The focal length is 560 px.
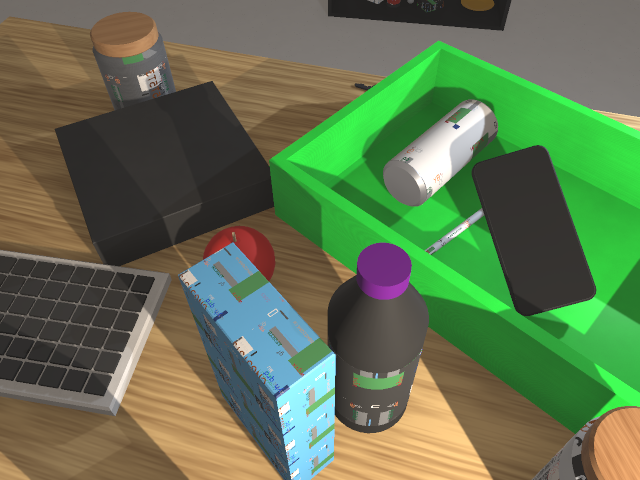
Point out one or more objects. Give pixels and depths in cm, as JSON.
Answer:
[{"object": "bottle", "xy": [376, 339], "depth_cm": 32.3}, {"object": "box", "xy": [265, 362], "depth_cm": 27.8}]

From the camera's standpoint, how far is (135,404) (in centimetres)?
44.0

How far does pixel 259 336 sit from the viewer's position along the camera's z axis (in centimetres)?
28.7

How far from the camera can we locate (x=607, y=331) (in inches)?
18.54

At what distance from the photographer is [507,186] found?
491 millimetres

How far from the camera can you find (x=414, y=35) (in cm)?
230.8

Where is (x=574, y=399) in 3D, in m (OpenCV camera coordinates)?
(0.180, 0.113, 0.396)

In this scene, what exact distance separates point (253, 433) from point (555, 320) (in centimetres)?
27.0

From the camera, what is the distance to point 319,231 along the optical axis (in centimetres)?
51.6

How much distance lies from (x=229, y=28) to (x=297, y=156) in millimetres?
2052

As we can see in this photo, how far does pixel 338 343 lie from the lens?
0.338 m

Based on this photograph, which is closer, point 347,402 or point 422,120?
point 347,402

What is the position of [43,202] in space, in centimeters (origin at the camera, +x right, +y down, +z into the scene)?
(-28.6, -3.9, 57.7)

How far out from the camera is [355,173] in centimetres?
59.3

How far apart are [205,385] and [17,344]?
0.158 metres

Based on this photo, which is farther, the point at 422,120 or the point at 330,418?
the point at 422,120

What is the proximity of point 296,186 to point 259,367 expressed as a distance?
0.247 m

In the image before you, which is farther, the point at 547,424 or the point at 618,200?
the point at 618,200
